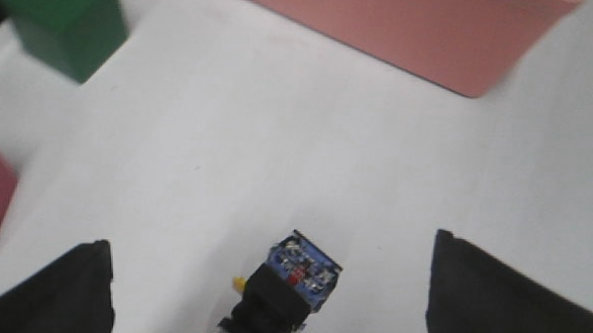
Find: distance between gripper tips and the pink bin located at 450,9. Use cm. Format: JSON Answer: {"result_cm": 21.8}
